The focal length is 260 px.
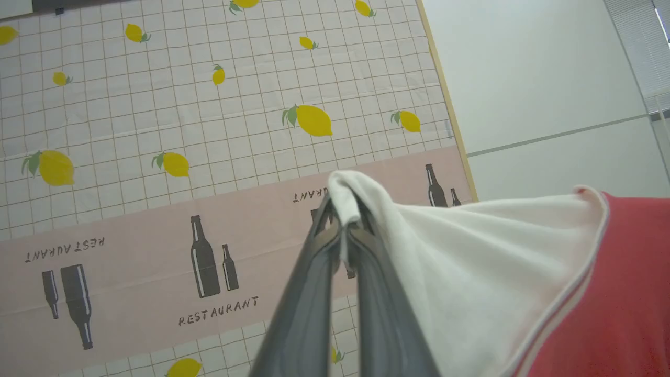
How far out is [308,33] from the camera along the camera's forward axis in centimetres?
63.7

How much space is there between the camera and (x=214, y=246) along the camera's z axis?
1.736 ft

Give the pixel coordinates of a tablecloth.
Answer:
(157,104)

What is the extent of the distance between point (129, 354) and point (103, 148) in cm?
42.7

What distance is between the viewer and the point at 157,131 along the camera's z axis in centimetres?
55.2

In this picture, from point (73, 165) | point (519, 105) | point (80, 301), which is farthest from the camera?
point (519, 105)

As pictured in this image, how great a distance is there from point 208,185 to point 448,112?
61.1 cm

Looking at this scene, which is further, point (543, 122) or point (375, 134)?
point (543, 122)

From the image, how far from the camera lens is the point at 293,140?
0.592 metres

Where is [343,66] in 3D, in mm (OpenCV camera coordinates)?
(23, -281, 638)

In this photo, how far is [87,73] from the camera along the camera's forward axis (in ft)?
1.814

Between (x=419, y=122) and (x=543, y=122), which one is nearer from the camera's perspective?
(x=419, y=122)

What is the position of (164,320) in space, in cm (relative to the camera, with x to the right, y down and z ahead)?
(-34.0, 28.5, 49.4)

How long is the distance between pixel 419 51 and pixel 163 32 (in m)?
0.637

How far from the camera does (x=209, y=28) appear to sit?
602 millimetres

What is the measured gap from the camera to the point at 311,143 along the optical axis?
598mm

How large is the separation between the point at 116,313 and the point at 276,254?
331 millimetres

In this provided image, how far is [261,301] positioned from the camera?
524mm

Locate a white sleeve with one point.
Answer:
(471,252)
